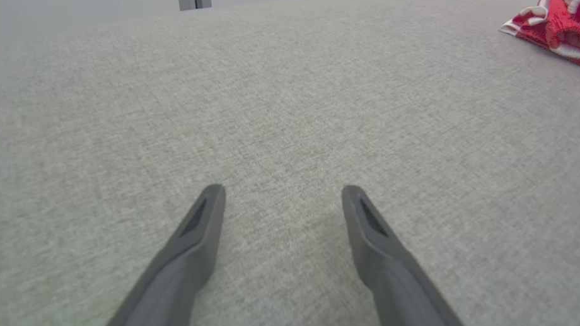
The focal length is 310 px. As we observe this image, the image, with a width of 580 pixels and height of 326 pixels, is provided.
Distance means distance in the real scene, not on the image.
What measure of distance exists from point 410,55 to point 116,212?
20.2cm

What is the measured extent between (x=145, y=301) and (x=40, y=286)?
0.05 meters

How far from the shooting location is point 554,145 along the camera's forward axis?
158mm

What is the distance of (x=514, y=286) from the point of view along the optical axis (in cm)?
10.1

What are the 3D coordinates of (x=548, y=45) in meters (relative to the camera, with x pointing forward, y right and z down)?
(0.252, 0.217, -0.099)

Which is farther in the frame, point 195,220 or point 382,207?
point 382,207

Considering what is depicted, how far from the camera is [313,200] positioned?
0.12 meters

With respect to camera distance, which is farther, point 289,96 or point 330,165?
point 289,96

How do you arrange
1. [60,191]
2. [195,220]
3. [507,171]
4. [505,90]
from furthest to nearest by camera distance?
1. [505,90]
2. [507,171]
3. [60,191]
4. [195,220]

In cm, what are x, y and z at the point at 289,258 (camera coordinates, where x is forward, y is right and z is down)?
(9.9, 0.0, 3.1)

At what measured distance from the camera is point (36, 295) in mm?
84

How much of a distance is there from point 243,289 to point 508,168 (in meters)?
0.13

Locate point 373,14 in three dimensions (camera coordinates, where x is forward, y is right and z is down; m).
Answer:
(0.278, 0.075, -0.133)

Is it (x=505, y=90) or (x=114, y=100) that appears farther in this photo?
(x=505, y=90)

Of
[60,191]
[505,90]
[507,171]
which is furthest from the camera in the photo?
[505,90]

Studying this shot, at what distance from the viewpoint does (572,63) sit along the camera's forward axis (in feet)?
0.80

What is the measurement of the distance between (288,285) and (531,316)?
8.0cm

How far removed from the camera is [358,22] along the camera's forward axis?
10.19 inches

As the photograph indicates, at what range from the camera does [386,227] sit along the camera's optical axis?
0.272ft

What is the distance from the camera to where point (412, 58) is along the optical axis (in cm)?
21.2

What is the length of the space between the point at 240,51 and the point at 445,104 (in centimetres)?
12.9

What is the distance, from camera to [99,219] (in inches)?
4.05

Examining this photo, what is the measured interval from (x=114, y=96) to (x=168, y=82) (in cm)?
2.8
